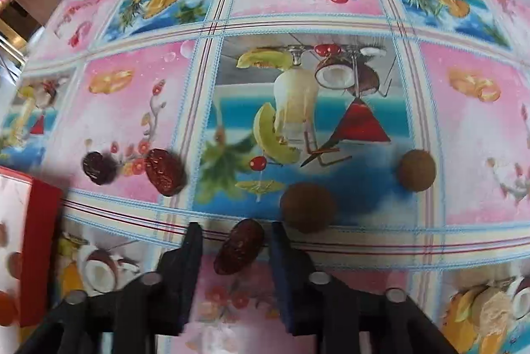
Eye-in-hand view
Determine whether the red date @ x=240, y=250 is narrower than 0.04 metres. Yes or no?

Yes.

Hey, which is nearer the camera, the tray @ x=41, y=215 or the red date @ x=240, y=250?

red date

